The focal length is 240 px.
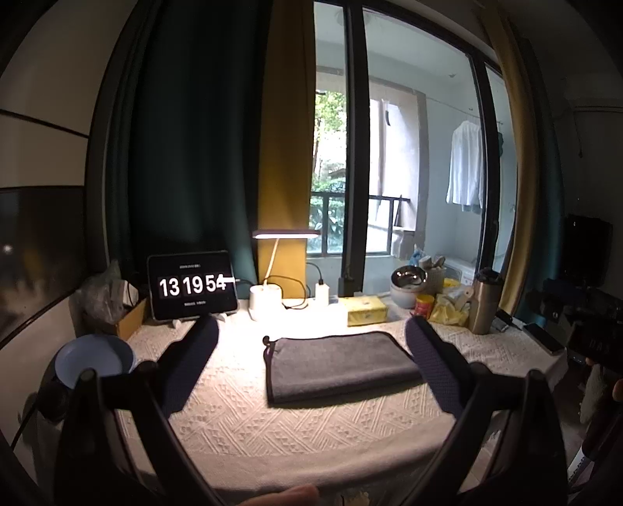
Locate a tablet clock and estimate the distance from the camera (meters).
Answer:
[191,285], 0.597 meters

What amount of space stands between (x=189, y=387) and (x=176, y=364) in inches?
0.57

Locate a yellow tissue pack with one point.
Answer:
(366, 310)

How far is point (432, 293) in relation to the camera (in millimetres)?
732

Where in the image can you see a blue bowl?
(91, 359)

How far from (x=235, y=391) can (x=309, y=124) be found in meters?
0.649

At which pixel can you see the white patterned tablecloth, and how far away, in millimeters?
(272,428), 285 millimeters

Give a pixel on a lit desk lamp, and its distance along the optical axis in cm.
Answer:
(264,295), 65.9 cm

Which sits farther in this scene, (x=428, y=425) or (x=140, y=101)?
(x=140, y=101)

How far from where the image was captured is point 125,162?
496mm

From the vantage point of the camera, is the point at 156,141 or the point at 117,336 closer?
the point at 117,336

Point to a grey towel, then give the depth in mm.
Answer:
(336, 364), 441 mm

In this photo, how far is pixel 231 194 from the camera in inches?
23.88

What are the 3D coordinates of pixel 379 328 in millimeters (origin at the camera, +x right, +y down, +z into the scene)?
(191, 209, 600)

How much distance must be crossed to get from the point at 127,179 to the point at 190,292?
39.2 centimetres

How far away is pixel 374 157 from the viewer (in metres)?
2.478

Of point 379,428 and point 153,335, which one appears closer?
point 379,428

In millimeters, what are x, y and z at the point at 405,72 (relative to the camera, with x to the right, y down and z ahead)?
(1086, -2003, 1958)

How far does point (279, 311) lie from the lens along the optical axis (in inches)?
26.65

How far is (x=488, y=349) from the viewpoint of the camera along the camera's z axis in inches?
16.91

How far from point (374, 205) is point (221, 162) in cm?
251.0

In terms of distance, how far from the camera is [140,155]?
52.2 centimetres

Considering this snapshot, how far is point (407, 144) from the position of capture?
232.0 centimetres
